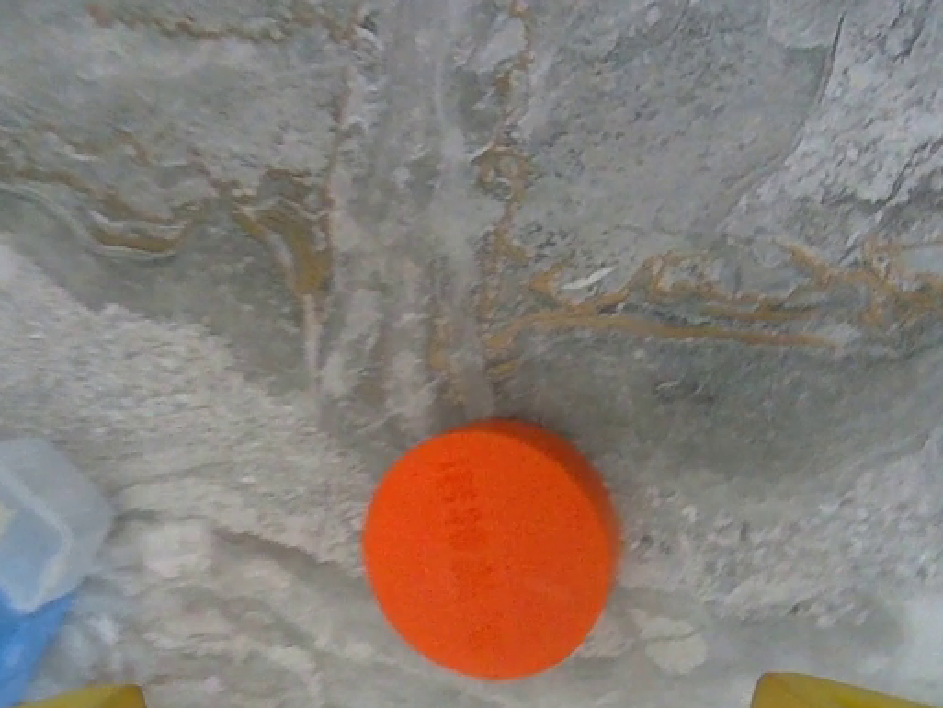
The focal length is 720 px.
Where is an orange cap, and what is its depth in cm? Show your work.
Pixel: (489, 543)
Edge pixels: (447, 434), (541, 670)
Size in the image = √((541 − 447)² + (670 − 434)²) = 254 px
Real size ≈ 4.9 cm
Depth = focal length × real size ÷ size in the image = 720 × 4.9 ÷ 254 = 13.9 cm
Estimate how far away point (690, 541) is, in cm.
14.4
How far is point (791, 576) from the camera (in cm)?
13.8
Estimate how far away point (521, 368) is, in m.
0.151
